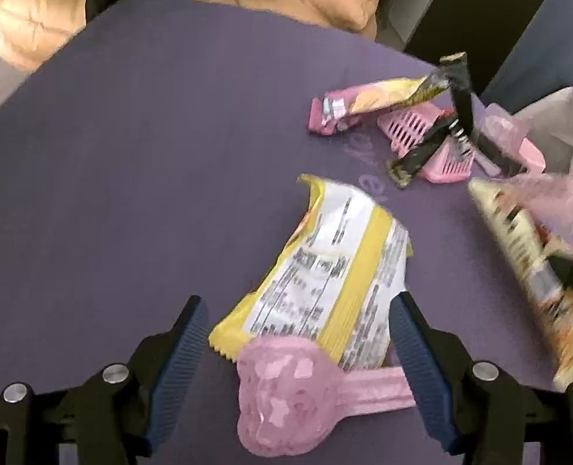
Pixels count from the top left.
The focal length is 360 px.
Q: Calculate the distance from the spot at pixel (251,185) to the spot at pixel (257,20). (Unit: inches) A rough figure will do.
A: About 12 in, straight-line.
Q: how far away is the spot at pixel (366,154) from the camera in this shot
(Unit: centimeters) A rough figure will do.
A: Maybe 27 cm.
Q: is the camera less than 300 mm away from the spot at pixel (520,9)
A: No
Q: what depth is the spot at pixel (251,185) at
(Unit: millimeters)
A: Maybe 214 mm.
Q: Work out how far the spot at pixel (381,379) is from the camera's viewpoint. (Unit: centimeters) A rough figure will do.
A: It's roughly 14 cm from the lens.
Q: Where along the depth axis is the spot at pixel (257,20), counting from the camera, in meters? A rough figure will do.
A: It's about 0.40 m away.
